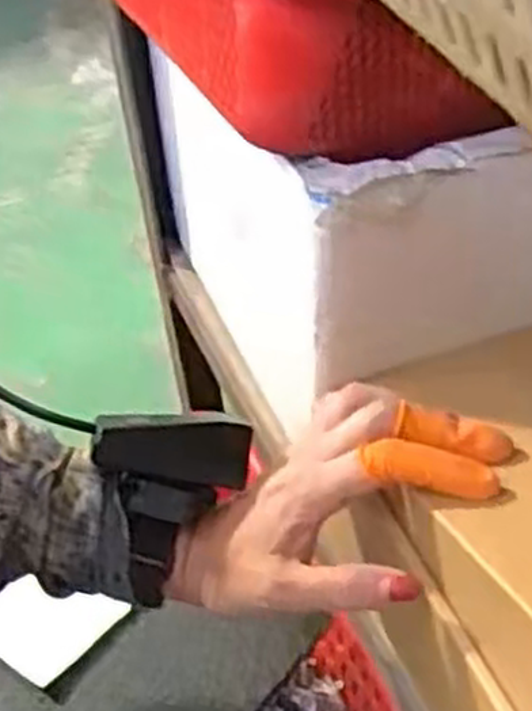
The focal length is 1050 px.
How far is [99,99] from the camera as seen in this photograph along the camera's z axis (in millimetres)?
1305

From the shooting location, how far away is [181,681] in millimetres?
558

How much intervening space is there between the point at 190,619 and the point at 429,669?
0.492 feet

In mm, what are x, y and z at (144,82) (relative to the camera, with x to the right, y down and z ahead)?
(-81, -183, 699)

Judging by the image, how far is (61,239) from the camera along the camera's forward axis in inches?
45.69

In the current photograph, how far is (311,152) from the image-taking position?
468 millimetres

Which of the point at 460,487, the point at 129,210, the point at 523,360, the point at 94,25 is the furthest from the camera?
the point at 94,25

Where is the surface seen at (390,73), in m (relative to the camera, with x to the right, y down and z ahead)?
(0.053, -0.121, 0.446)

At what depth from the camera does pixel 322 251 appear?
1.553 ft

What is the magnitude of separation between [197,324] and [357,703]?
280 mm

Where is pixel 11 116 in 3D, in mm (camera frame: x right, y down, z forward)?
(-323, -304, 1327)

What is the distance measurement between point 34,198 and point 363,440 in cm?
85.6

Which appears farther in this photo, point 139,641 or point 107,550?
point 139,641

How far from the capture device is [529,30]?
0.13m

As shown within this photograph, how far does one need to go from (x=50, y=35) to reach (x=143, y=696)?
44.75 inches

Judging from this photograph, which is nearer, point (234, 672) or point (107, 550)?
point (107, 550)

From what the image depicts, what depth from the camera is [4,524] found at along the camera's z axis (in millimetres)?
452

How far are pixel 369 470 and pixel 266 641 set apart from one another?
17.9cm

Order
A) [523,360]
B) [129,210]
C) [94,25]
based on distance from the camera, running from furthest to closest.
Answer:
[94,25] > [129,210] > [523,360]

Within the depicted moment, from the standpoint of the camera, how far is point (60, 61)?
1405mm

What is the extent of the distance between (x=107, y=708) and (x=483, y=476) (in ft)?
0.82

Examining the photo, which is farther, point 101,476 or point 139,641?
point 139,641

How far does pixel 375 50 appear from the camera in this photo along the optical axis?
43.4 cm
